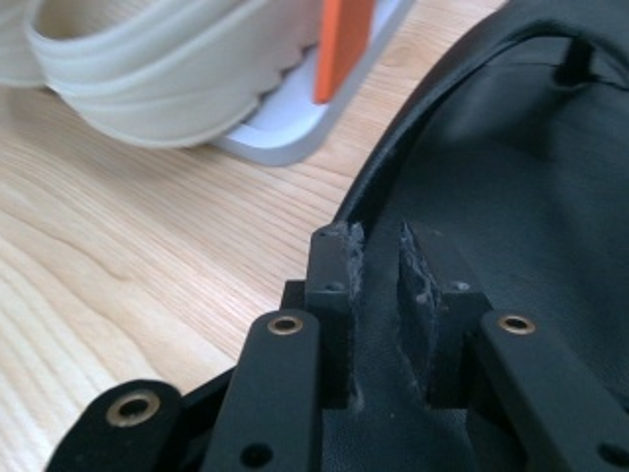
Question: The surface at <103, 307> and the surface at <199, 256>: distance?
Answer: 44 mm.

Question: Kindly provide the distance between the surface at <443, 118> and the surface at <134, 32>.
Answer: 119 mm.

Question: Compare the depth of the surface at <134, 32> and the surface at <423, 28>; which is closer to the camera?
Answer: The surface at <134, 32>.

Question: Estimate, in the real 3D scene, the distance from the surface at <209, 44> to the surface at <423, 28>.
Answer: 108 mm.

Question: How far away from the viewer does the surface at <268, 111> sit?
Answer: 189 mm.

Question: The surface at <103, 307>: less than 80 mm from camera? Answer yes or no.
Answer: No.

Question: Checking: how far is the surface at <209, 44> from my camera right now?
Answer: 156 mm.

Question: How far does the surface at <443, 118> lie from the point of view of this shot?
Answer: 176 mm.

